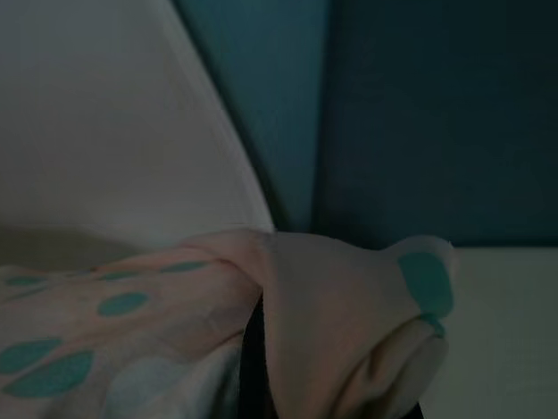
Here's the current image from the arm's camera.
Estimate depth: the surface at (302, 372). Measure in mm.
approx. 64 mm

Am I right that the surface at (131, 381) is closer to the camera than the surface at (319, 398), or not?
no

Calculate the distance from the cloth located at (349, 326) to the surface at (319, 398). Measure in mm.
approx. 14 mm

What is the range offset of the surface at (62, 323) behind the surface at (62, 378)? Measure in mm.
approx. 22 mm

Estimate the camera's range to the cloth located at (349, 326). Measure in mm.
approx. 69 mm

